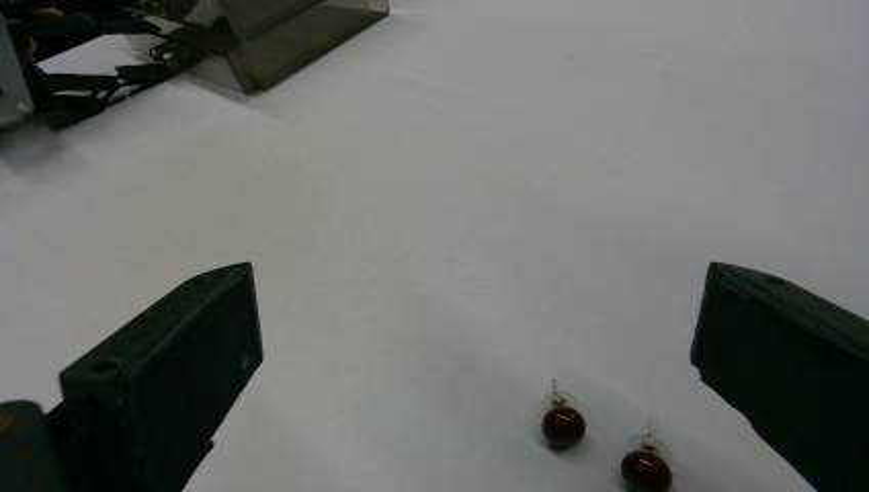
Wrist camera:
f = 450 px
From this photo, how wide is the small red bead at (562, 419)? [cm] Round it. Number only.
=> 1
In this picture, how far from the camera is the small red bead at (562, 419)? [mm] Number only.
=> 121
